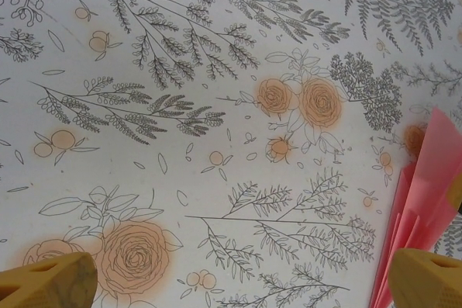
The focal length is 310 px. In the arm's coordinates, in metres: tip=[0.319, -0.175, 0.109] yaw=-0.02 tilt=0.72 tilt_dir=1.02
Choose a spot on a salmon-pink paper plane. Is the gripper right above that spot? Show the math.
Salmon-pink paper plane: at (422, 213)
Where the gripper would land: (175, 236)
Offset right in the image: about 0.206 m
Offset up in the image: about 0.007 m
Image right, in the arm's axes = (cos(yaw), sin(yaw)) = (cos(-0.02), sin(-0.02)) = (1.000, -0.020)
Image up, in the arm's axes = (-sin(yaw), cos(yaw)) = (0.020, 1.000)
Move = offset right * image right + offset up * image up = 0.206 * (1.000, -0.020) + 0.007 * (0.020, 1.000) = (0.206, 0.003) m
Target = tip + move = (0.319, -0.175) + (0.206, 0.003) = (0.525, -0.172) m
Distance to move = sqrt(0.206^2 + 0.003^2) = 0.206 m
Lined up (within 0.02 m)? 0.206 >= 0.02, so no
